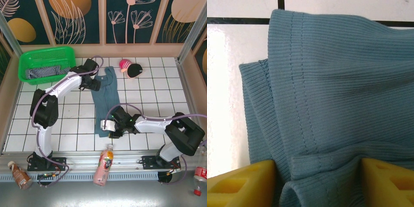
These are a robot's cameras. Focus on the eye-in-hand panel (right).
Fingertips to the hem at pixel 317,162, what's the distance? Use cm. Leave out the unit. 1.5
